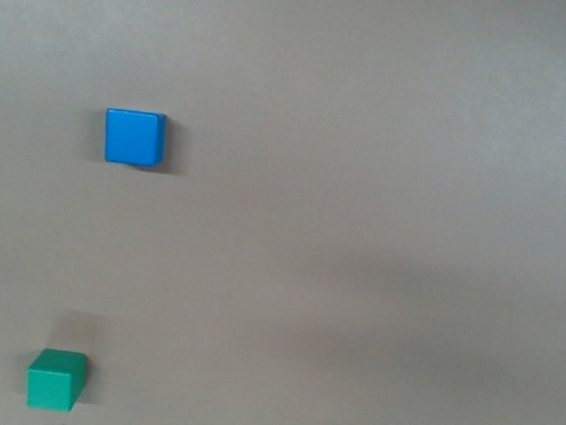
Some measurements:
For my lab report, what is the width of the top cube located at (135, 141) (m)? Approx. 0.052 m.
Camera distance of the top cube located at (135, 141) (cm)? Approx. 48.0 cm.
